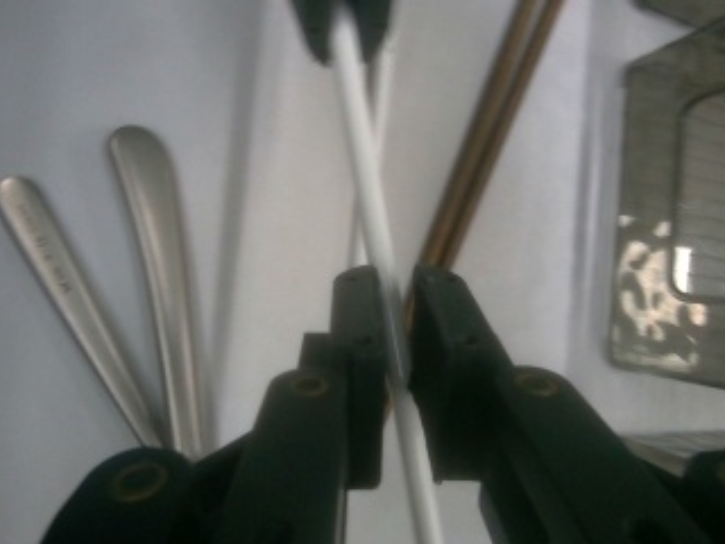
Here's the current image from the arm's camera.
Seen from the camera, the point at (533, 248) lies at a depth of nine inches.
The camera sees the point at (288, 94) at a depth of seven inches.
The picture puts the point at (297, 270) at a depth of seven inches.
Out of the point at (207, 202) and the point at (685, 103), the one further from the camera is the point at (685, 103).
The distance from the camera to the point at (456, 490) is eight inches.
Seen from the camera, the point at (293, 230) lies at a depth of seven inches.
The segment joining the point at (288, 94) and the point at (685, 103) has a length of seven inches.
